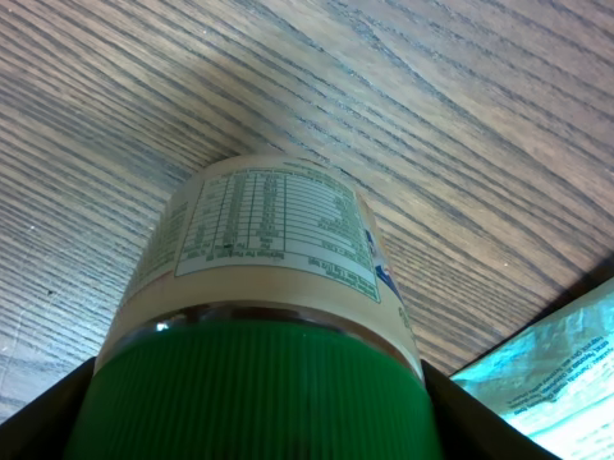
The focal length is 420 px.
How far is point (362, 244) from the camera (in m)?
0.089
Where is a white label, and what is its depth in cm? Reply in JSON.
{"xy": [275, 216], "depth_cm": 8.3}
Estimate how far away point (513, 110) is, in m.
0.146
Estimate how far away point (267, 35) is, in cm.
13.8
